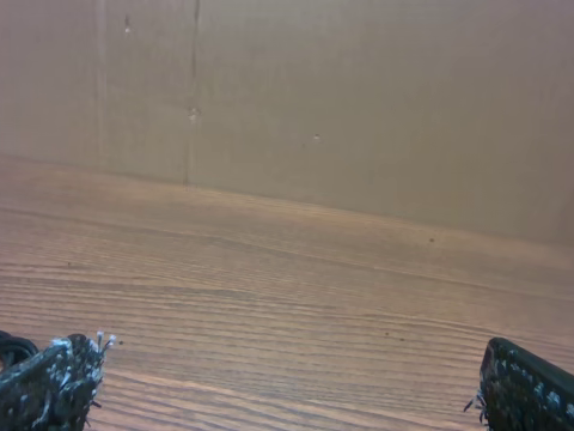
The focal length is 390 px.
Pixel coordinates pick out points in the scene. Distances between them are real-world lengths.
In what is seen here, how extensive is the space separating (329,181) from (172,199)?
243mm

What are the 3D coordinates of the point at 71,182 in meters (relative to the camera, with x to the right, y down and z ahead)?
(-0.322, -0.049, 0.582)

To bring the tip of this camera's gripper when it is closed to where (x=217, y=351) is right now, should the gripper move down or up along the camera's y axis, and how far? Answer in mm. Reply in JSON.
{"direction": "down", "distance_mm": 81}

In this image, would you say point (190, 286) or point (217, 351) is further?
point (190, 286)

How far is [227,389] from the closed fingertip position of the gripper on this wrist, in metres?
0.230

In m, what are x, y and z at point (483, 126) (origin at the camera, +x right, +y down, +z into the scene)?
(0.294, -0.133, 0.571)

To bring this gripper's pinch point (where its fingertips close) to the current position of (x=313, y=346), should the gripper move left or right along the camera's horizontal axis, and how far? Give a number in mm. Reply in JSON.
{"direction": "right", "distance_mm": 23}

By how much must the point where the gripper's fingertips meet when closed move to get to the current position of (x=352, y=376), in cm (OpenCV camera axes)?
(5.3, 10.1, 23.0)

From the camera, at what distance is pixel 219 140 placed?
0.605 metres

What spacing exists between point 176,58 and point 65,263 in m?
0.325

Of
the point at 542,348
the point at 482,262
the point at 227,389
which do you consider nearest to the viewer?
the point at 227,389

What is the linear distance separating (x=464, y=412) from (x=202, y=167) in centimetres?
48.2

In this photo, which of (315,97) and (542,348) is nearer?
(542,348)

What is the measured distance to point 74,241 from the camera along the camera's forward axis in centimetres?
44.5

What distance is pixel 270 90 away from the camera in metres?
0.570

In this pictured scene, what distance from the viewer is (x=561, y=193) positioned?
604 mm

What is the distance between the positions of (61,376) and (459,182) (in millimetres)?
622

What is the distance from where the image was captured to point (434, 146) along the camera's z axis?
0.587 m

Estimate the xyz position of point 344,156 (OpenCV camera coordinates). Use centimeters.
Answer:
(9.0, -9.2, 60.3)

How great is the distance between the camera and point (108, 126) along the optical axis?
1.991ft

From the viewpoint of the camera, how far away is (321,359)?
33.7 centimetres

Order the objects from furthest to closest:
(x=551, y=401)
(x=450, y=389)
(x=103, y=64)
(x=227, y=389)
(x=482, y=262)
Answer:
(x=103, y=64)
(x=482, y=262)
(x=450, y=389)
(x=227, y=389)
(x=551, y=401)

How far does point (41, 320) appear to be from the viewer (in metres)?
0.334

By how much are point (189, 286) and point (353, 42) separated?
39.3cm

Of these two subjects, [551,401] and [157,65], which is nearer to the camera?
[551,401]

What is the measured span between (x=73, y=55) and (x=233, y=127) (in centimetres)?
25.2

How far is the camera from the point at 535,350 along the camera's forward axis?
0.384 metres
